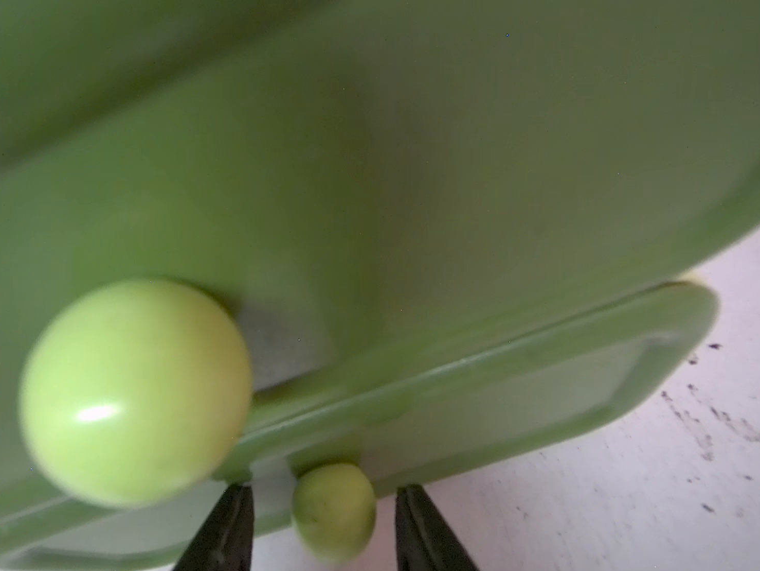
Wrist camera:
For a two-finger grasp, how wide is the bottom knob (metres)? It measures about 0.023m.
